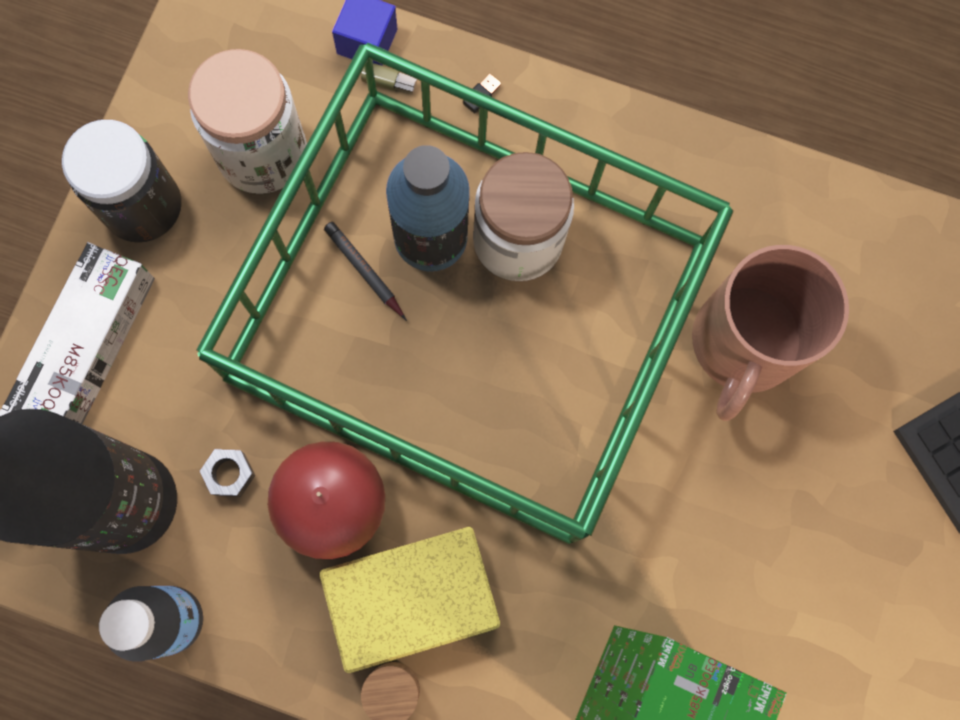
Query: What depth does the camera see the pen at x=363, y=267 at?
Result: 81.6 cm.
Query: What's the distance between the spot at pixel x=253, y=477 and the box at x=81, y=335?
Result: 15.9 cm.
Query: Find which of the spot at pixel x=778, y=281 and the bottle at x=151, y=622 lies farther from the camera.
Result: The spot at pixel x=778, y=281.
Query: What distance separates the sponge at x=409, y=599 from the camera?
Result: 74.3 cm.
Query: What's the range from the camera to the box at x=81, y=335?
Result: 77.1 cm.
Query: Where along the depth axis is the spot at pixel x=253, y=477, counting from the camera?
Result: 78.9 cm.
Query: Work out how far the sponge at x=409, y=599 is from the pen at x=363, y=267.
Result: 25.0 cm.
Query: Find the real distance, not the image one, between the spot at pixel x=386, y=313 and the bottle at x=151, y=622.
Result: 28.3 cm.
